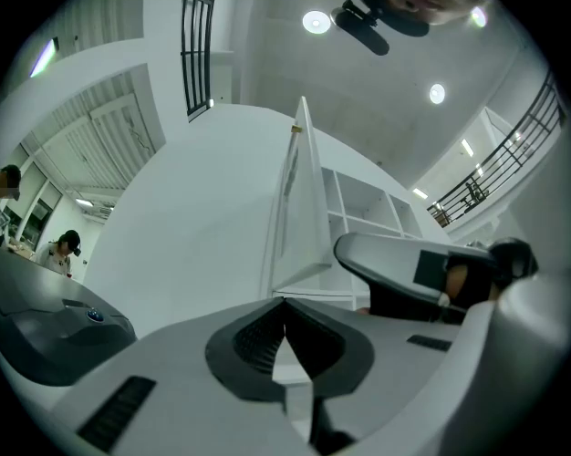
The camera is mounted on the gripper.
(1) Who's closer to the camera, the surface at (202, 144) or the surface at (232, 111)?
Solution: the surface at (202, 144)
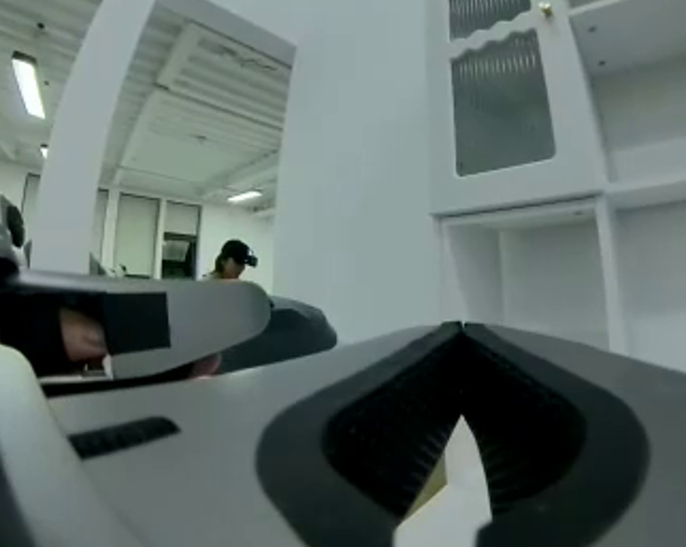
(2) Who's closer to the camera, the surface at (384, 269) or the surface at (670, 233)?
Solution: the surface at (670, 233)
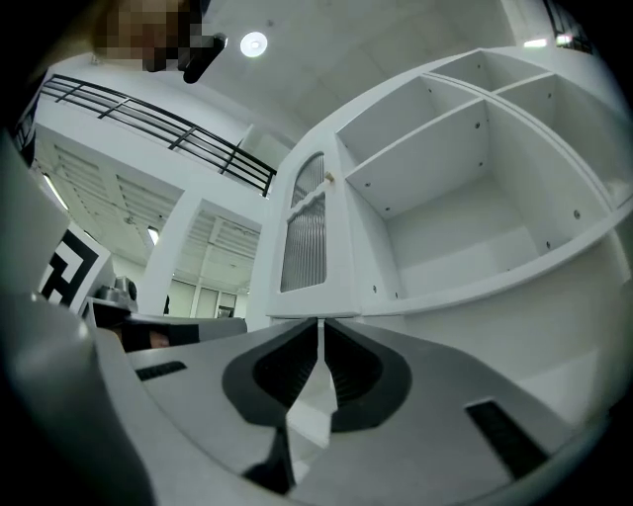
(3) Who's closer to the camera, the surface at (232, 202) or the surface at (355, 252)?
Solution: the surface at (355, 252)
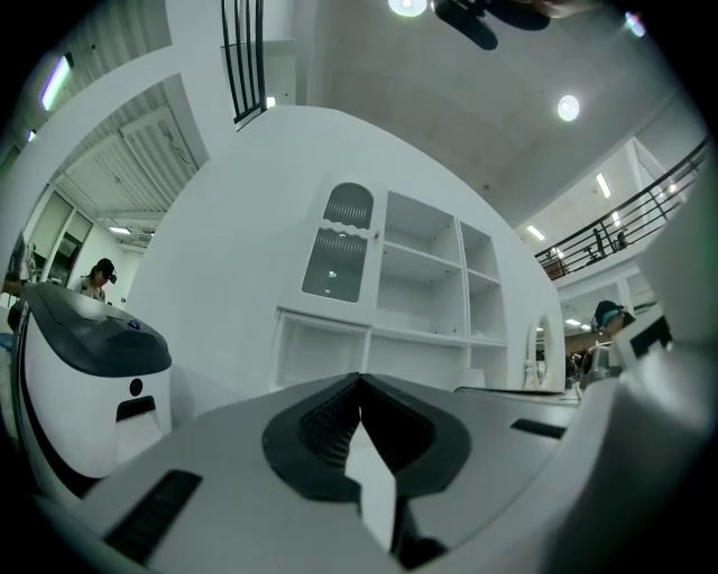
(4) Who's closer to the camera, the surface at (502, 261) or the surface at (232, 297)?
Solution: the surface at (232, 297)
